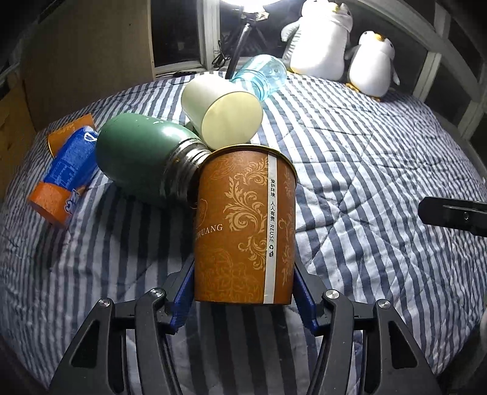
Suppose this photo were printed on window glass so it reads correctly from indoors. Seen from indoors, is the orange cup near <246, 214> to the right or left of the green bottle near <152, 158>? right
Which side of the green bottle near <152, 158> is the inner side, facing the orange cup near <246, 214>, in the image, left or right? right
